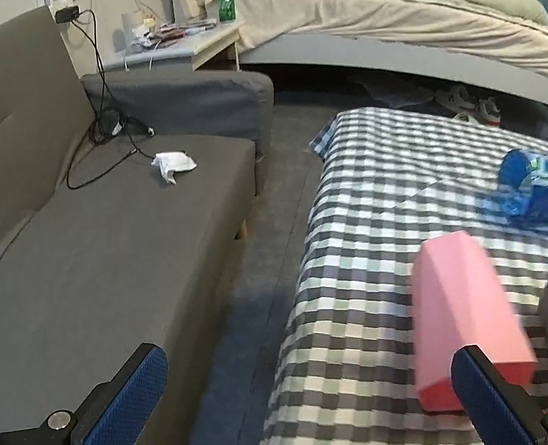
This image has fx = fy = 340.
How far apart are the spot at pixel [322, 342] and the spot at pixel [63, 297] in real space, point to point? Approx. 49.8 cm
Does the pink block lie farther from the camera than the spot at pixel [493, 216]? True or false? False
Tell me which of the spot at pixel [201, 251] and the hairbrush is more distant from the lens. Not in view
